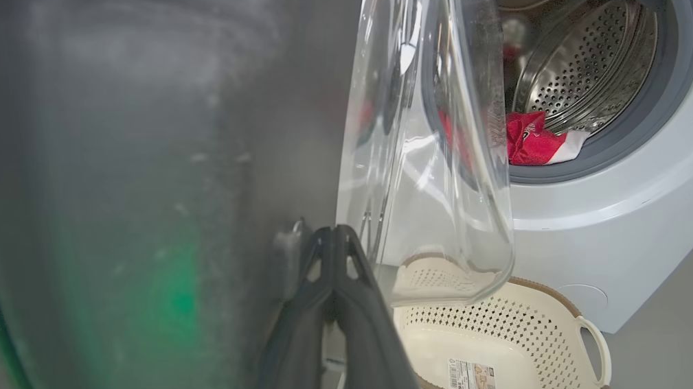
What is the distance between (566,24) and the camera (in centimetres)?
57.2

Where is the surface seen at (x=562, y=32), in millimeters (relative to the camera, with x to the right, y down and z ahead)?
(390, -293, 587)

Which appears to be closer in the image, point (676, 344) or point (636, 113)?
point (636, 113)

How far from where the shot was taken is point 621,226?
0.468 meters

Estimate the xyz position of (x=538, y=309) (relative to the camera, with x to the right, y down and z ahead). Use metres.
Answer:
(0.300, 0.180, 0.535)

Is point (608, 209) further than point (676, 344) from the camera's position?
No

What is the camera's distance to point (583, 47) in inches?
22.14

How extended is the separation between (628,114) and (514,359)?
0.403 metres

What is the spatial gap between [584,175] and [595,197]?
0.040 meters

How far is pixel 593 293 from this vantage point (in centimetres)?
54.5

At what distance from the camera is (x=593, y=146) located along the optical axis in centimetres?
45.1

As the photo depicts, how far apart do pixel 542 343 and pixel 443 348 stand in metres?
0.152

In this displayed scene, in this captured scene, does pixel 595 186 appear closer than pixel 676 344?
Yes

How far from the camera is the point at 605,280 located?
52.5 cm

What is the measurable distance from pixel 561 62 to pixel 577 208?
29.5cm

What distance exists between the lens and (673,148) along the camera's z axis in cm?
40.9

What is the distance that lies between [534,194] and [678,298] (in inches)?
19.09

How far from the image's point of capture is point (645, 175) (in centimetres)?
43.8

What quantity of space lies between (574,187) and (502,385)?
1.039ft

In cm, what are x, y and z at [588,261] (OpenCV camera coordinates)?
(36.6, 10.2, 51.3)

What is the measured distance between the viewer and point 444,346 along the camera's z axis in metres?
0.569
